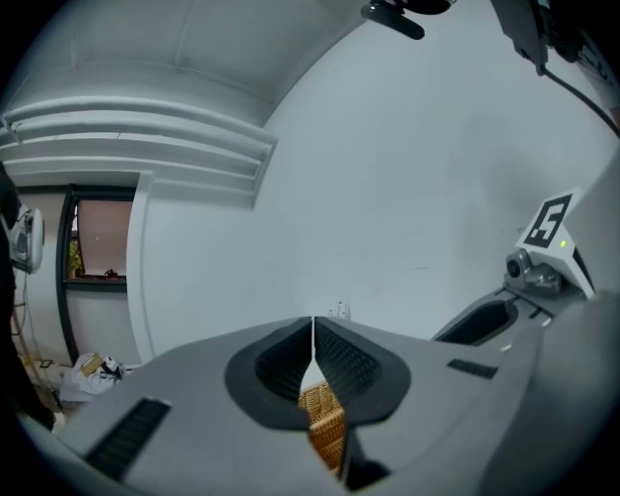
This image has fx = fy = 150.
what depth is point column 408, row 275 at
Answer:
39.6 centimetres
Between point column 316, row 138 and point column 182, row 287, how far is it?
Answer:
138.4 centimetres
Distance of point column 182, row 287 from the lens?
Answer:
95.5 centimetres
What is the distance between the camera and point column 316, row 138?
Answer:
72.3 centimetres
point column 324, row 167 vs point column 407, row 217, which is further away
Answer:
point column 324, row 167
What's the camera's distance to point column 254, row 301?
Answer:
133.3 centimetres
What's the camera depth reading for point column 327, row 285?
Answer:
65.1 centimetres
